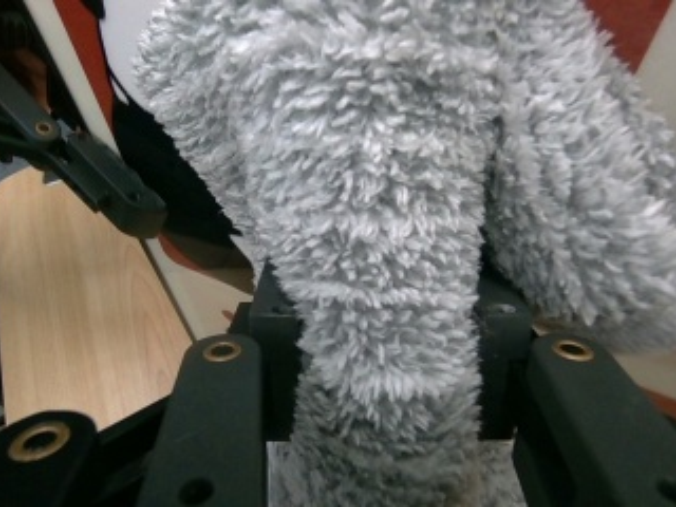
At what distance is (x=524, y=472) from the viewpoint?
0.236 feet

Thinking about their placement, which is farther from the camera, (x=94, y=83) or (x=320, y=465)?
(x=94, y=83)

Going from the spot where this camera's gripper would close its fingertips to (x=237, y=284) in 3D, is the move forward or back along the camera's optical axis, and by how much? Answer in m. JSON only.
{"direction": "forward", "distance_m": 0.077}

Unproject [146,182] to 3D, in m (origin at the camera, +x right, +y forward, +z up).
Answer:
(-0.069, 0.164, 0.025)

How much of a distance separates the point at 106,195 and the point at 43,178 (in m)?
0.35

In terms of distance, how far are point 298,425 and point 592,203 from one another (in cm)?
6.6

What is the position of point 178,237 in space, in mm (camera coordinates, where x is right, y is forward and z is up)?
(-64, 183, 6)

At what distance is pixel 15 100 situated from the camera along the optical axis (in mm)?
153

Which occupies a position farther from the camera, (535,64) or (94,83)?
(94,83)

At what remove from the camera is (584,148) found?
0.272 feet

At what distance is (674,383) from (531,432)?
2.26 inches

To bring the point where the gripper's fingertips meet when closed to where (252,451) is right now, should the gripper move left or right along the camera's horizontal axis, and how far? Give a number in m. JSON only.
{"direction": "left", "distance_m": 0.017}

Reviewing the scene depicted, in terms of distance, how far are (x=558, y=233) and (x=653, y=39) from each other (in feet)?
0.11

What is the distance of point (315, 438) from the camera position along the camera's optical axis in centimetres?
7.7

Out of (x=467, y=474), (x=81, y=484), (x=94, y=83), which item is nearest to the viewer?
(x=81, y=484)

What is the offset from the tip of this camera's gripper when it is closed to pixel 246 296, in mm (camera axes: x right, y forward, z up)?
(-46, 81, -12)

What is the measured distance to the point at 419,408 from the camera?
7.2 cm

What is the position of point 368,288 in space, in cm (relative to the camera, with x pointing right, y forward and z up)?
(0.5, 7.0, -0.5)

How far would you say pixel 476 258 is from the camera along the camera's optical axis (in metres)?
0.07

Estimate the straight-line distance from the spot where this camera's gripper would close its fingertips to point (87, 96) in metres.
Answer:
0.11

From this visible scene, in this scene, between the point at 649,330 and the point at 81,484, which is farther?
the point at 649,330

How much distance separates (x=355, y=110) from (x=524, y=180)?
3.2 cm

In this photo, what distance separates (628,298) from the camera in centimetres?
7.2

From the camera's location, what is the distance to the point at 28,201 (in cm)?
43.5

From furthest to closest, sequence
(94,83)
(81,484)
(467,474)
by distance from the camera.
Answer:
1. (94,83)
2. (467,474)
3. (81,484)

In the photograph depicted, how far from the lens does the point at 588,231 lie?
0.09 metres
